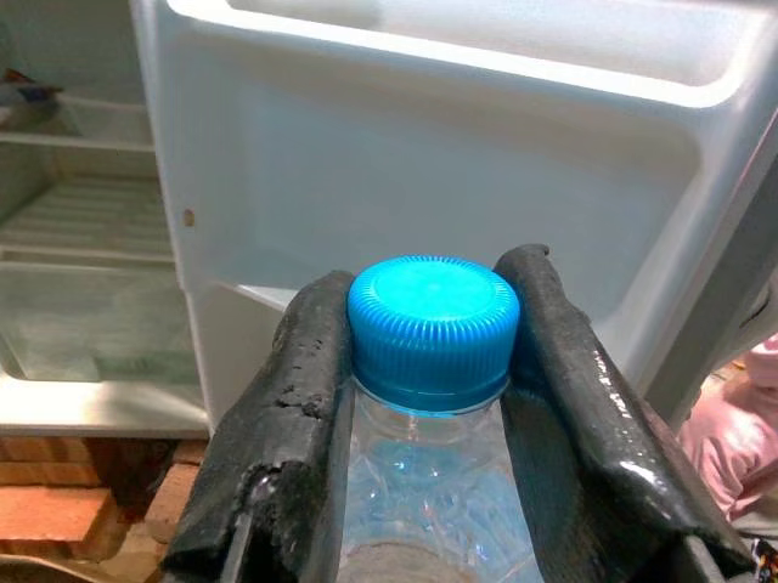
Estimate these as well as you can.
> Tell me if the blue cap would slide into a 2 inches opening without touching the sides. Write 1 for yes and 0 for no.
1
